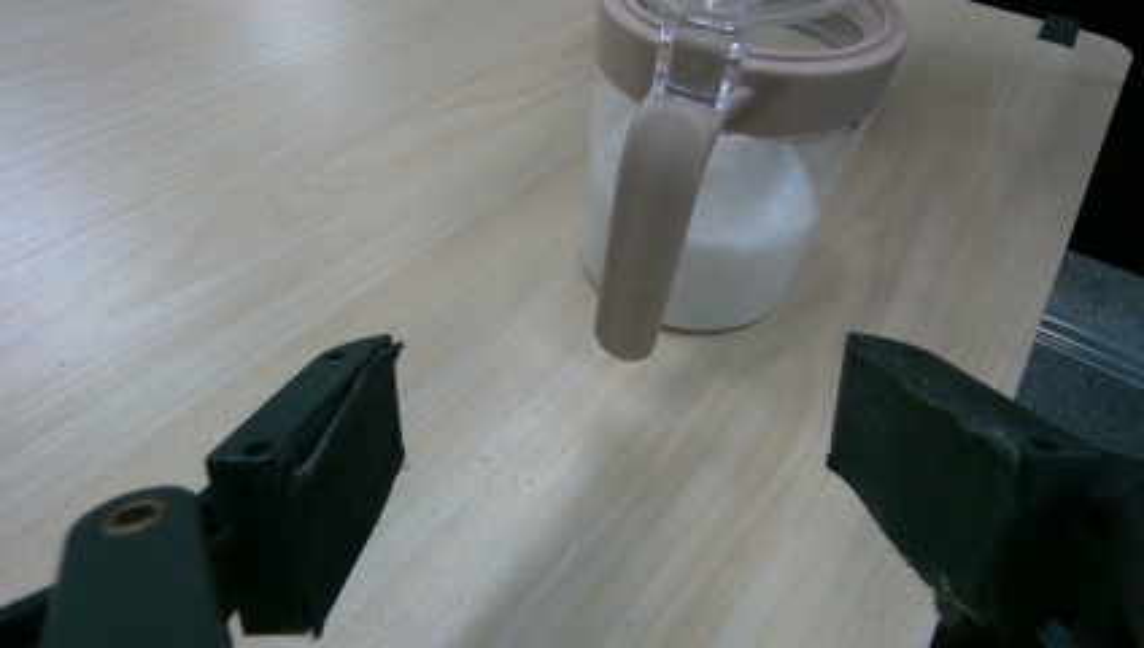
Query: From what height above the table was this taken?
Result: 151 mm.
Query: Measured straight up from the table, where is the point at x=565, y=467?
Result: 0 mm.
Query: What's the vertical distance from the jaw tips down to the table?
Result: 61 mm.
